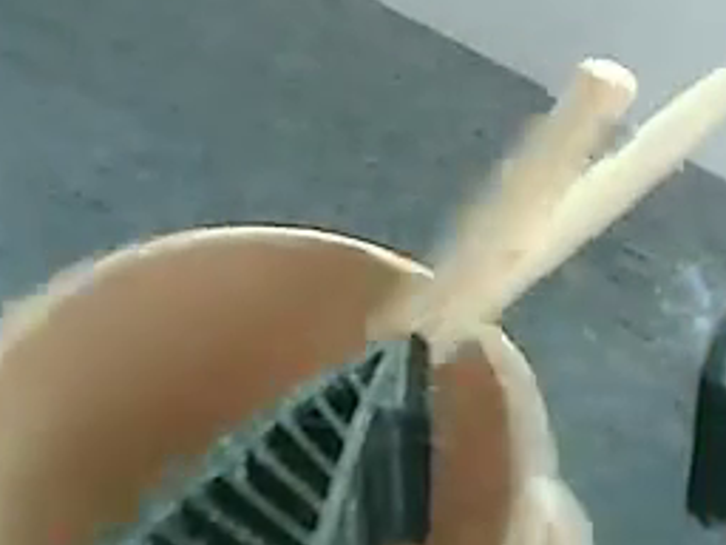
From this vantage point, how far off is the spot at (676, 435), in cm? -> 39.9 cm
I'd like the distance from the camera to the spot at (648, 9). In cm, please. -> 47.4 cm
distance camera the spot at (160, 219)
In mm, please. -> 436 mm
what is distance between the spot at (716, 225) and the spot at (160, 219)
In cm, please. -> 19.9 cm
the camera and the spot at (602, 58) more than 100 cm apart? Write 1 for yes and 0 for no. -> 0
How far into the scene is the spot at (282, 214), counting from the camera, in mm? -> 444 mm
